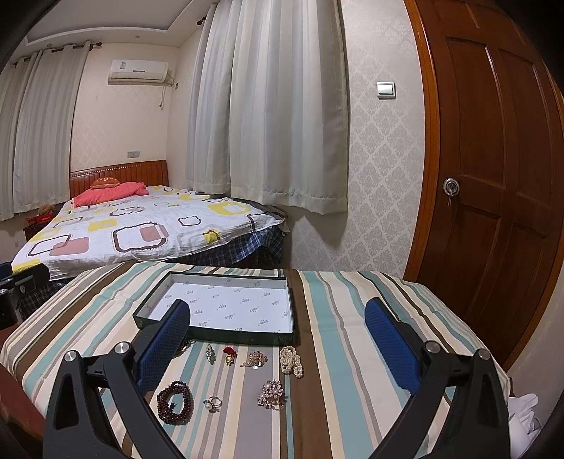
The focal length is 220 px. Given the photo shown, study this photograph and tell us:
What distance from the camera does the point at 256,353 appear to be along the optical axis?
345 mm

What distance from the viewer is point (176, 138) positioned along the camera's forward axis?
7.478ft

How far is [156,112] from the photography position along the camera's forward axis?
2.226 meters

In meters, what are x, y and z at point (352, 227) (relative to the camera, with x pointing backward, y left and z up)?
(-0.989, -0.368, 0.070)

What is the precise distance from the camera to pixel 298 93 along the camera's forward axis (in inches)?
36.63

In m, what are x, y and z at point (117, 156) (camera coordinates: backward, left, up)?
(-2.043, 2.009, 1.090)

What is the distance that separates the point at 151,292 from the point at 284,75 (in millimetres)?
1203

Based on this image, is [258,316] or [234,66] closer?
[258,316]

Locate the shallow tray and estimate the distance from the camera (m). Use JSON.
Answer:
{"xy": [282, 282], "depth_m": 0.563}

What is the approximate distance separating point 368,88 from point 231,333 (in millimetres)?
1070

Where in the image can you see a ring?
[212, 403]

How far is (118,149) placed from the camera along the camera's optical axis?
2032 mm

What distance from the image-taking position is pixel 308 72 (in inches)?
30.97

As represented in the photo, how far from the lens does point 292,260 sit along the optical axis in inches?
51.93

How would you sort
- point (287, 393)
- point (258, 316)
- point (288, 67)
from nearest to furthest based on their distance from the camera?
1. point (287, 393)
2. point (258, 316)
3. point (288, 67)

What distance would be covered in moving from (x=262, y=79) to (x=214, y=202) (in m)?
0.861

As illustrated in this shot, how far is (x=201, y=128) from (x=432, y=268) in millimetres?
1808

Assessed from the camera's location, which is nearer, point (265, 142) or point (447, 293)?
point (447, 293)

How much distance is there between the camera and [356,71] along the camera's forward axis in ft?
2.421
